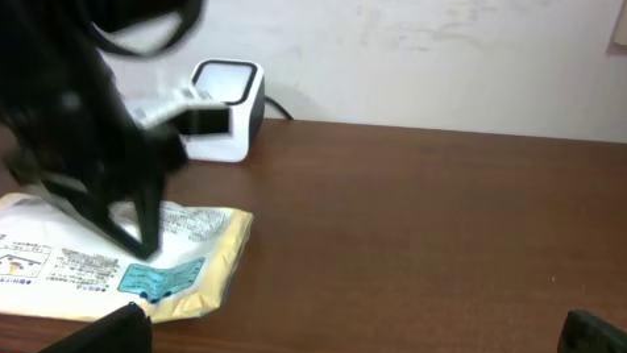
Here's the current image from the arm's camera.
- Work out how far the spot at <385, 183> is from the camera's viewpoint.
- 0.477 meters
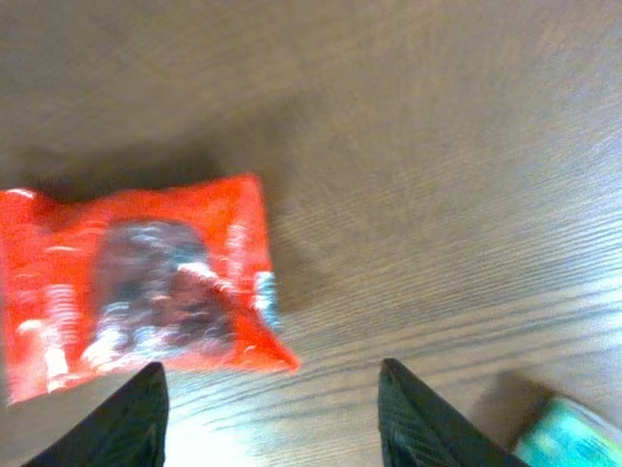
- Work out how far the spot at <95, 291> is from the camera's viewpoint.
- 0.196 meters
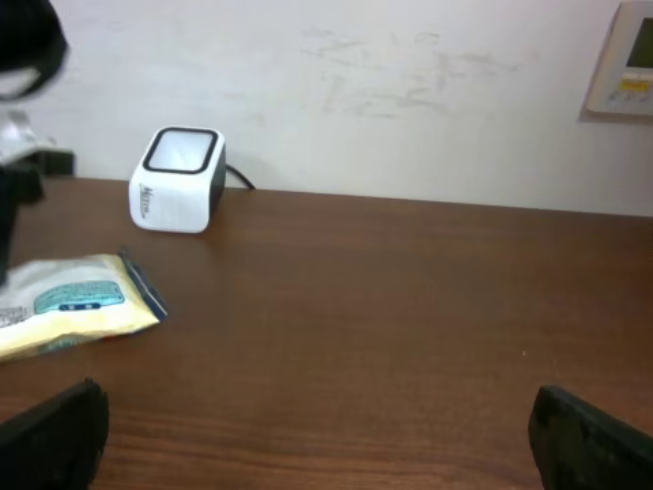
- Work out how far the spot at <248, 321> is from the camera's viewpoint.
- 0.374 meters
